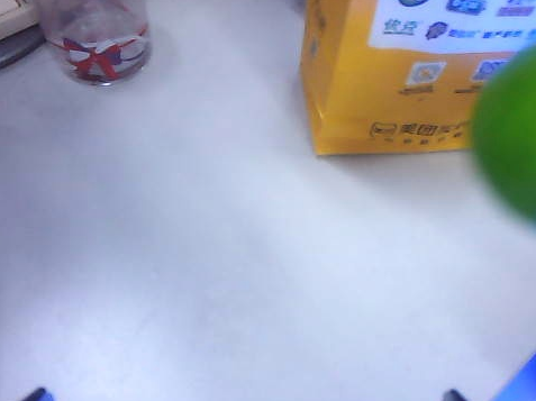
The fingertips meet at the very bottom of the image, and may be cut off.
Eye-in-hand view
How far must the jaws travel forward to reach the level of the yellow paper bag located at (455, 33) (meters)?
approx. 0.215 m
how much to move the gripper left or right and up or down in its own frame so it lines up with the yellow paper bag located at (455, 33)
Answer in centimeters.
right 9.2 cm, then up 2.2 cm
